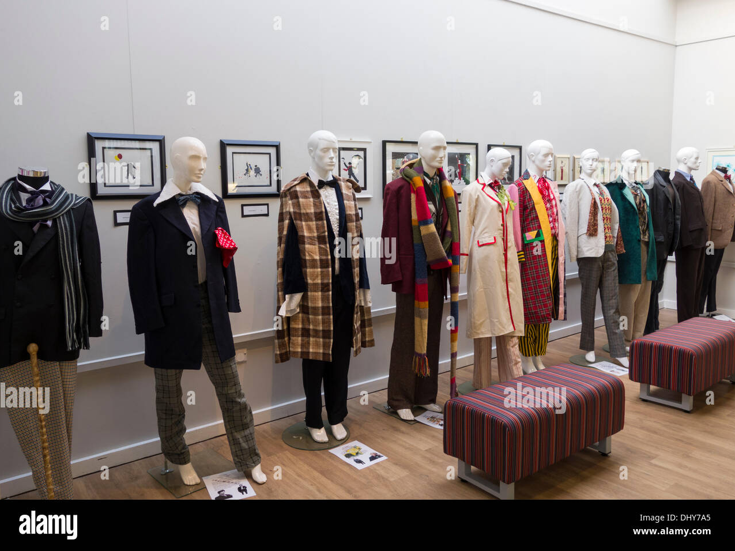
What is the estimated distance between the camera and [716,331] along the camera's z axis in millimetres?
4633

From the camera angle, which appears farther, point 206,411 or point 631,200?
point 631,200

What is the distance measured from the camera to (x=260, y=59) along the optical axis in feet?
13.1

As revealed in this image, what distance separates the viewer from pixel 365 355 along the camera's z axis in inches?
191

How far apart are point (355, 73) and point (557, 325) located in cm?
363

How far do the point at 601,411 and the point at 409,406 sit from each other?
138 centimetres

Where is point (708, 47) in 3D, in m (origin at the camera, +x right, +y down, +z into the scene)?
(4.33, -2.89, 7.55)

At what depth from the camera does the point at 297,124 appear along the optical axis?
4.21 m

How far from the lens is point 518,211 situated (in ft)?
15.1

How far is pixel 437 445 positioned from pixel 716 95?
6345 mm

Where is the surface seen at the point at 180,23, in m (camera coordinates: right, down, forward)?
(-1.15, -1.55, 3.63)

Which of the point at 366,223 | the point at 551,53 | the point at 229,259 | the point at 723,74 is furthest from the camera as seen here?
the point at 723,74

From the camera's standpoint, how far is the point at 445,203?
4.24 m

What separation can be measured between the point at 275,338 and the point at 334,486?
1016 mm

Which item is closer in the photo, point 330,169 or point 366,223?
point 330,169

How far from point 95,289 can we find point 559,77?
17.1 ft

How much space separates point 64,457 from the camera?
2.91 m

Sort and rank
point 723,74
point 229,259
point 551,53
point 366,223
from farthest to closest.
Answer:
point 723,74
point 551,53
point 366,223
point 229,259

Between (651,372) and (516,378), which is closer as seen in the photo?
(516,378)

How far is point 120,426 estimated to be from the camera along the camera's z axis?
11.9ft

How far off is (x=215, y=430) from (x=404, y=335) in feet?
4.80

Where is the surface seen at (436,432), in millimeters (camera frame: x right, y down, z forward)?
(476, 1080, 4084)

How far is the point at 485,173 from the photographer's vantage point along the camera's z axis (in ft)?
14.7
